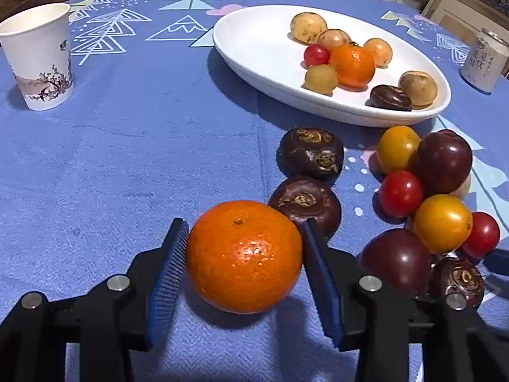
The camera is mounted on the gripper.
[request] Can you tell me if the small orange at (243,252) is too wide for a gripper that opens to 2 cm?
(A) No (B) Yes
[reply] (B) Yes
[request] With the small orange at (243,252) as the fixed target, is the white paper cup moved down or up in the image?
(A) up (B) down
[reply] (B) down
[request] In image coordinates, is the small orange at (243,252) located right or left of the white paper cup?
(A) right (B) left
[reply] (A) right
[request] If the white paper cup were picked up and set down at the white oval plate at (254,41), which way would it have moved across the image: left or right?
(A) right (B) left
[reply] (A) right
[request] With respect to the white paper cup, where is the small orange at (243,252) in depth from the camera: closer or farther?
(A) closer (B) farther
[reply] (A) closer
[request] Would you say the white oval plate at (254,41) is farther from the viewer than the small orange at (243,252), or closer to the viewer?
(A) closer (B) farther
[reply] (B) farther
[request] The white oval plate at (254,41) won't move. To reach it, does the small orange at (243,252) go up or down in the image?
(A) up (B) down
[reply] (A) up
